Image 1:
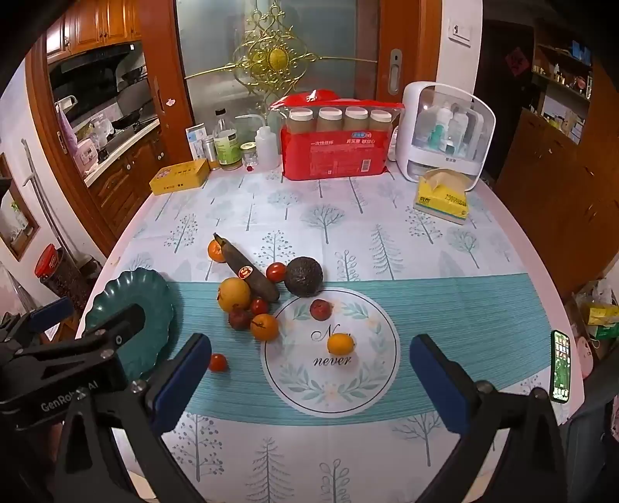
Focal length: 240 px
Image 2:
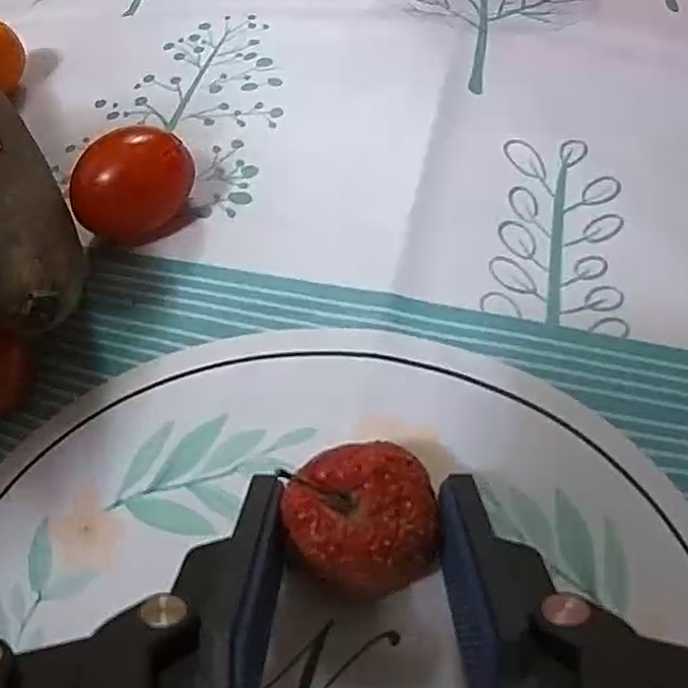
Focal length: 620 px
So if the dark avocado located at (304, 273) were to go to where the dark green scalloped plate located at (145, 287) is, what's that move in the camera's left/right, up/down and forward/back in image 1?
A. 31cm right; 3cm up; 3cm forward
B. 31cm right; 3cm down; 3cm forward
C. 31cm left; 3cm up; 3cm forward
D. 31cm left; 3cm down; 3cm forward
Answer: D. 31cm left; 3cm down; 3cm forward
